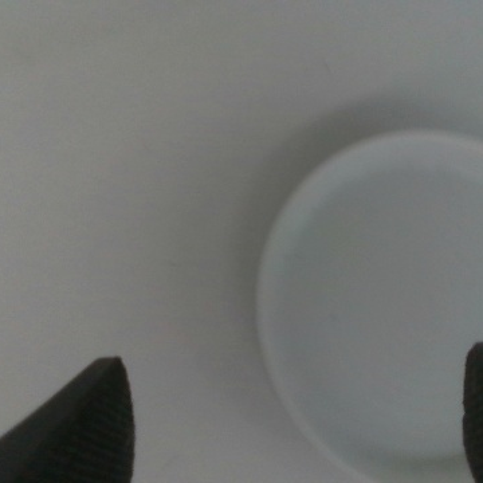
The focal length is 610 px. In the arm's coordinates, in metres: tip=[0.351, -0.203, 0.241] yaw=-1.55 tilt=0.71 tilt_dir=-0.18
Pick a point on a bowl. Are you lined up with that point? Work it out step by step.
Bowl: at (432, 302)
Going straight down, the gripper lands at: (236, 421)
Gap right in the image ≈ 0.109 m
Gap up in the image ≈ 0.059 m
Image right, in the arm's axes = (cos(yaw), sin(yaw)) = (cos(-1.55), sin(-1.55)) = (0.021, -1.000)
Image up, in the arm's axes = (-sin(yaw), cos(yaw)) = (1.000, 0.021)
Move = gap right · image right + gap up · image up = 0.109 · (0.021, -1.000) + 0.059 · (1.000, 0.021) = (0.061, -0.108) m
New position = tip + move = (0.351, -0.203) + (0.061, -0.108) = (0.412, -0.311) m
Distance to move = √(0.061² + (-0.108)²) = 0.124 m
Lined up (within 0.02 m)? 0.124 ≥ 0.02, so no
